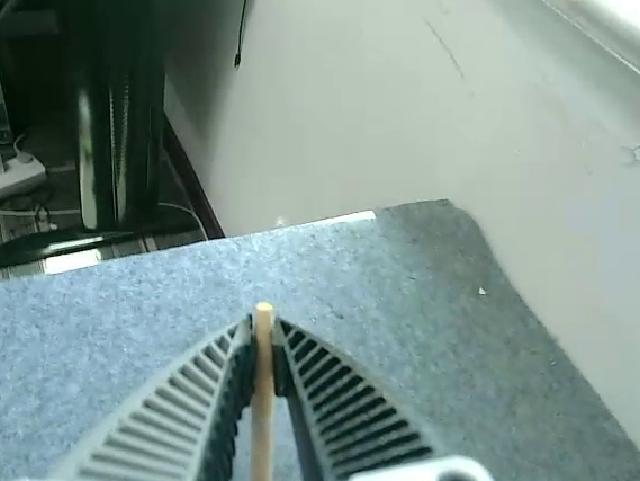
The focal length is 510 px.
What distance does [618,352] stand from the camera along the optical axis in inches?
20.04

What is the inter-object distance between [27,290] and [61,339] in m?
0.05

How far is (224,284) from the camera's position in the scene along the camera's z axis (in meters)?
0.44

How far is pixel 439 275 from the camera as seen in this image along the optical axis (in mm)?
511

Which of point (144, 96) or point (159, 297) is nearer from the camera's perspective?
point (159, 297)

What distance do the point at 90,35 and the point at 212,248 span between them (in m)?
0.56

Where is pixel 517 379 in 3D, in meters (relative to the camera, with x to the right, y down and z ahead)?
(0.179, 0.125, 0.461)

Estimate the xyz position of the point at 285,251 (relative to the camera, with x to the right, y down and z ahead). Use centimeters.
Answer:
(-3.3, 1.1, 47.9)

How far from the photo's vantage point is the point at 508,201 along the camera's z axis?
0.58 m

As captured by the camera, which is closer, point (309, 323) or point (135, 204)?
point (309, 323)

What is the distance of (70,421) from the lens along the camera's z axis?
13.65 inches

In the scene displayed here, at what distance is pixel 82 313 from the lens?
0.40 meters

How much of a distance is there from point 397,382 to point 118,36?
28.45 inches

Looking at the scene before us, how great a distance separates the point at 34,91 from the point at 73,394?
1205 mm

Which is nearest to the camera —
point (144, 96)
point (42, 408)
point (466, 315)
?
point (42, 408)

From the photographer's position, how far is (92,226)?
1195mm

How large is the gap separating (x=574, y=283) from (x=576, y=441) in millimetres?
167

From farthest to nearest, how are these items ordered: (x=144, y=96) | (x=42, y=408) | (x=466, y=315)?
(x=144, y=96) → (x=466, y=315) → (x=42, y=408)

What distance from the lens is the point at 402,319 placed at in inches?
18.42

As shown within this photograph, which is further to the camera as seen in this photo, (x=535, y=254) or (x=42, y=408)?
(x=535, y=254)

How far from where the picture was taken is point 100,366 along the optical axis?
1.227 ft

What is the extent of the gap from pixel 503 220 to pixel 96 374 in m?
0.45

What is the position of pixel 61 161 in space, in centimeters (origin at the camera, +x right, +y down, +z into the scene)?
(-67.8, -20.6, 133.2)
